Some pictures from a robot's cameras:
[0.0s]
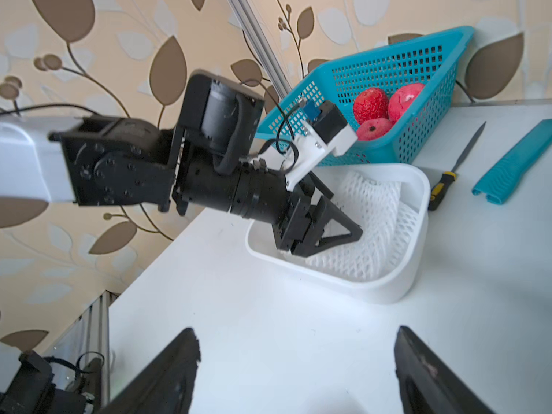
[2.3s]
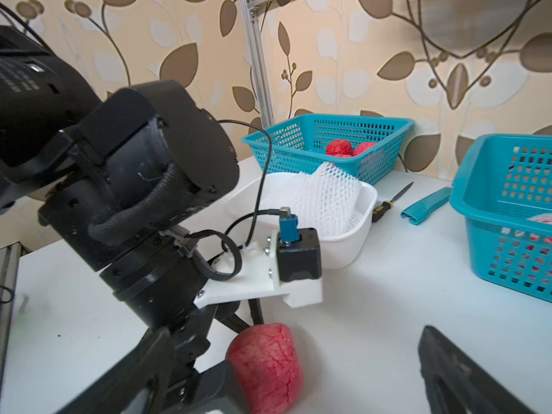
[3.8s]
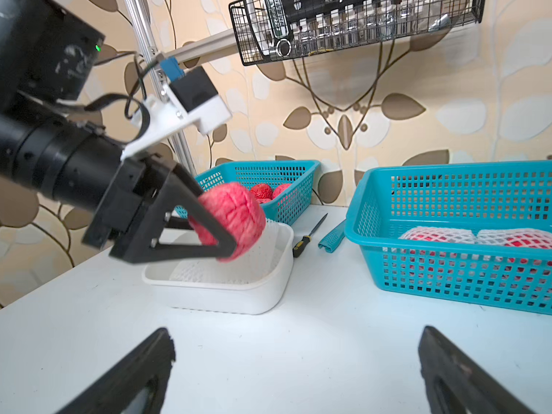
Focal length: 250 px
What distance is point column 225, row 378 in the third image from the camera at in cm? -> approx. 30.5 centimetres
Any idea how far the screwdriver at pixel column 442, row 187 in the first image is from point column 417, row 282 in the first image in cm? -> approx. 12.4 centimetres
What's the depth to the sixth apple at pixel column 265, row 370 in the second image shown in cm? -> approx. 20.9 centimetres
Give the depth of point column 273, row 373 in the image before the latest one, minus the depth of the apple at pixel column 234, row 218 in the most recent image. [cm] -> -4.5 centimetres
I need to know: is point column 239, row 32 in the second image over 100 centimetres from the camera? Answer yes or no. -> no
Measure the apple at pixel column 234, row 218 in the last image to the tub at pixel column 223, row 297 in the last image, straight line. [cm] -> approx. 16.5 centimetres
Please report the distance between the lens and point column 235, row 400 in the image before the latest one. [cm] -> approx. 18.3 centimetres
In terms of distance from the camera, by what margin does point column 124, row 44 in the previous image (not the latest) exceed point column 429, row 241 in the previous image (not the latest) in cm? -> approx. 26.5 centimetres
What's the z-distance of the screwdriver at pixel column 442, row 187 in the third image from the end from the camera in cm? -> approx. 30.3 centimetres
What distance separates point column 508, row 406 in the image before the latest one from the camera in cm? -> approx. 5.9 centimetres
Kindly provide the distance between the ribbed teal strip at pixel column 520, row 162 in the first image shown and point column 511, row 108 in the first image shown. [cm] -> approx. 12.1 centimetres
